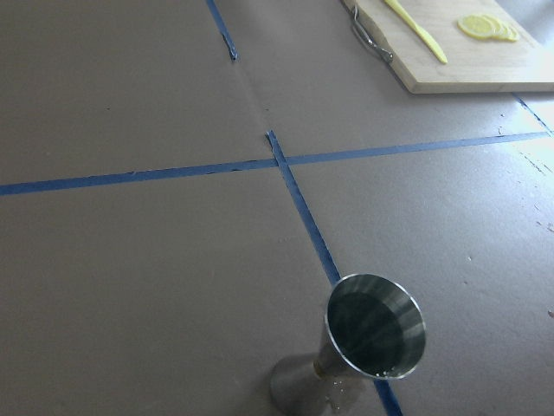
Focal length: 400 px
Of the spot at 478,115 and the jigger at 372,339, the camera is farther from the spot at 478,115.
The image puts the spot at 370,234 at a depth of 35.8 centimeters.
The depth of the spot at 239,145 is 38.2 centimeters.
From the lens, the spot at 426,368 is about 29.6 centimeters away.
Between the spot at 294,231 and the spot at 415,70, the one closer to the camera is the spot at 294,231.
